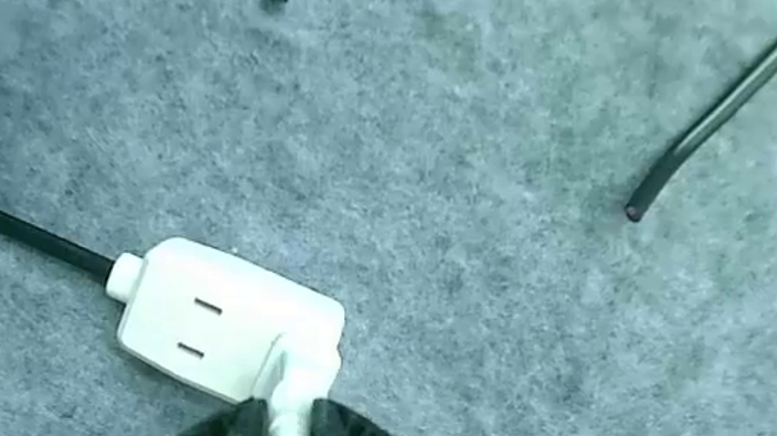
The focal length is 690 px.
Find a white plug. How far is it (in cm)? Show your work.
Pixel: (204, 317)
Opposite edges: (193, 384), (246, 261)
Size in pixels = √((246 − 193)² + (384 − 261)²) = 134 px
True size ≈ 3.2 cm
Depth = focal length × true size / size in pixels = 690 × 3.2 / 134 = 16.5 cm
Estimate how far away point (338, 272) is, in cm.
17.5
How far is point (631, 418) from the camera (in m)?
0.184
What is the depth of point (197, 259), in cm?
15.7
